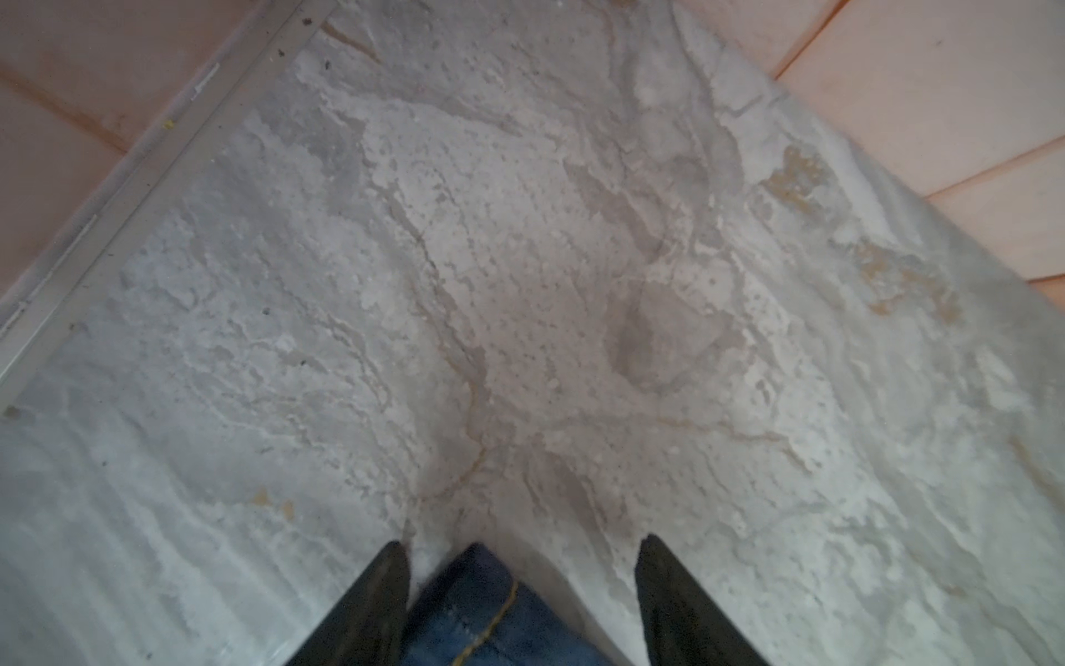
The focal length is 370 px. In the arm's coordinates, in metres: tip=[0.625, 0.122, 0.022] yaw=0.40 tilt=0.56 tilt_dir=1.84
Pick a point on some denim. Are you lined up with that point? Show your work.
Denim: at (482, 620)
Spot straight below the gripper: (515, 548)
Error right in the image ≈ -0.009 m
Error up in the image ≈ -0.016 m
Image right, in the arm's axes = (cos(yaw), sin(yaw)) = (cos(0.40), sin(0.40)) = (0.921, 0.389)
Image up, in the arm's axes = (-sin(yaw), cos(yaw)) = (-0.389, 0.921)
Move = error right × image right + error up × image up = -0.009 × (0.921, 0.389) + (-0.016) × (-0.389, 0.921) = (-0.002, -0.018) m
Target = tip + move = (0.625, 0.122) + (-0.002, -0.018) = (0.623, 0.104) m
Length of the move = √((-0.002)² + (-0.018)²) = 0.018 m
Lined up (within 0.02 m)? 0.018 < 0.02, so yes
